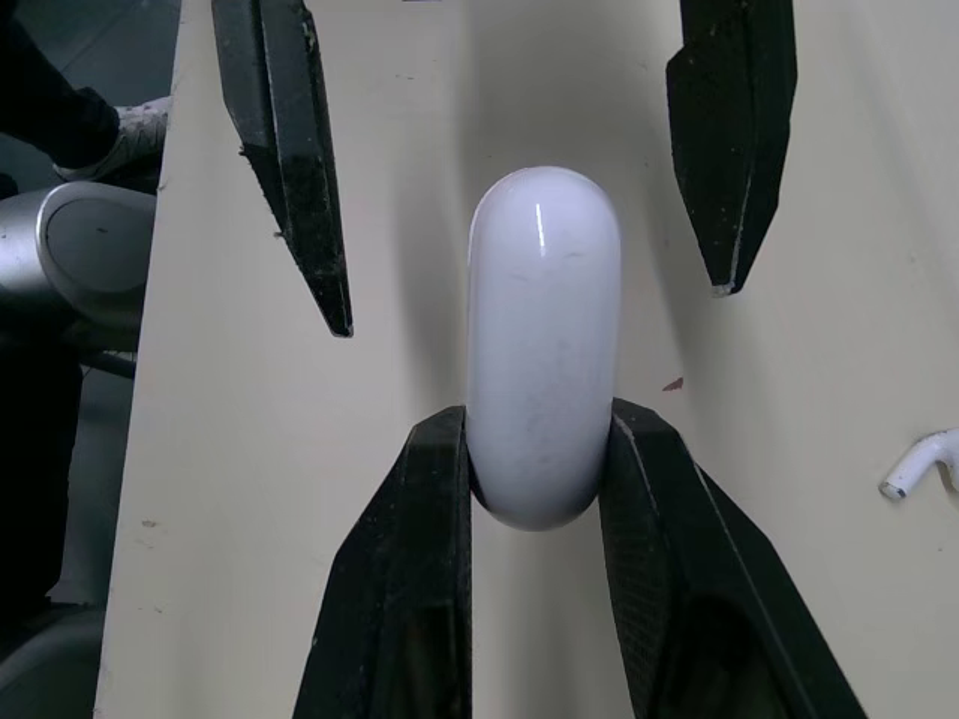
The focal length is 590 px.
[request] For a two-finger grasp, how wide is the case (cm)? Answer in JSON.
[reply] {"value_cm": 2.0}
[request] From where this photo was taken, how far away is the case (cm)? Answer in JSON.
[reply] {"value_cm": 7.3}
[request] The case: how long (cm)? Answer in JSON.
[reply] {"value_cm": 4.9}
